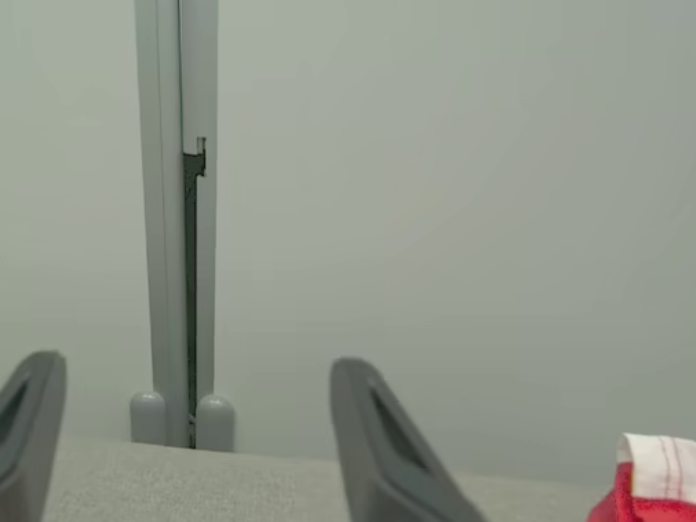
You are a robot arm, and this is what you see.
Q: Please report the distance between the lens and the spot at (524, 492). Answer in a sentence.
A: By my estimate, the spot at (524, 492) is 399 mm from the camera.
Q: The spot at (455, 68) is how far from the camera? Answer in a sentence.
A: The spot at (455, 68) appears at a camera distance of 575 mm.
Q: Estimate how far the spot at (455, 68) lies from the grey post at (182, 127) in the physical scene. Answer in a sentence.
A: As the crow flies, the grey post at (182, 127) to the spot at (455, 68) is 228 mm.
